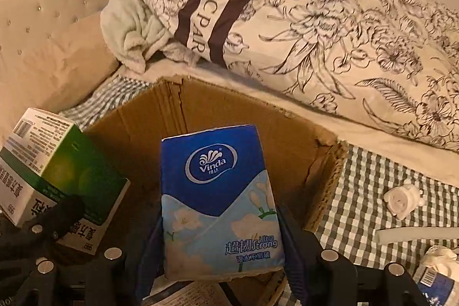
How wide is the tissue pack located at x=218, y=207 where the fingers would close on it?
Approximately 50 millimeters.

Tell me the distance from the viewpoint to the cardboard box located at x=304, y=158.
Approximately 233 millimeters.

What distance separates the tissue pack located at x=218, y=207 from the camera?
Approximately 102 millimeters.

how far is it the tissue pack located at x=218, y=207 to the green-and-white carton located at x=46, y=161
Approximately 107 millimeters.

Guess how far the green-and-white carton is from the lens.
Approximately 116 millimeters.

